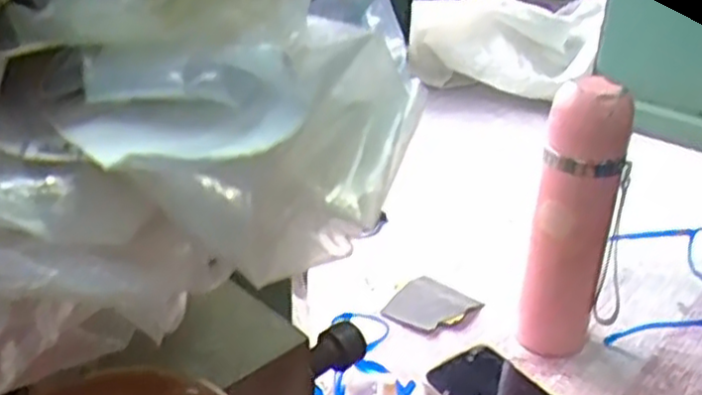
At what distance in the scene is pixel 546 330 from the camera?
64.7cm

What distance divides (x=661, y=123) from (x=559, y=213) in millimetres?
630

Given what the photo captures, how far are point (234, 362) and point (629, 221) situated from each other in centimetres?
125.7

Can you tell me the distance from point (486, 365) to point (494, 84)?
2.072 feet

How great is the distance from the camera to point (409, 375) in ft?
1.972

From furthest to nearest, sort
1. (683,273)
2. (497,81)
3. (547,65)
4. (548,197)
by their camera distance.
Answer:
(547,65) > (497,81) > (683,273) > (548,197)

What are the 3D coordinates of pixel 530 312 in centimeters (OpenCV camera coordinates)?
(15.5, 9.9, 63.4)

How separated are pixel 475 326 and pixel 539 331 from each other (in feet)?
0.203

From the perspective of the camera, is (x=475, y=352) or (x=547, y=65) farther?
(x=547, y=65)

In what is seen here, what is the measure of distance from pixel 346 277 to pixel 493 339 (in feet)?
0.479

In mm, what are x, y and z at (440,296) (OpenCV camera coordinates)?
(87, 95, 711)

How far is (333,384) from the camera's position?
56.7 centimetres

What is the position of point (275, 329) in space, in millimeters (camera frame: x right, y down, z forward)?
(-17, 30, 166)

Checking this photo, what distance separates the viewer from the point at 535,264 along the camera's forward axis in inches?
24.14

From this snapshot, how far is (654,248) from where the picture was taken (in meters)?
0.772

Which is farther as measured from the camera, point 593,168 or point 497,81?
point 497,81

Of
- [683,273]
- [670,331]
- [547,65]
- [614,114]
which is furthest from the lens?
[547,65]

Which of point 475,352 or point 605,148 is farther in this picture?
point 475,352

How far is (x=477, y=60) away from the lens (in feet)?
3.656

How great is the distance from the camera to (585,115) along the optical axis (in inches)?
21.44

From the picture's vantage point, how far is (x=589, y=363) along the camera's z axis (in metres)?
0.641

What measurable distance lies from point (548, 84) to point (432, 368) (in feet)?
1.851

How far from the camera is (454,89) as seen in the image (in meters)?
1.224
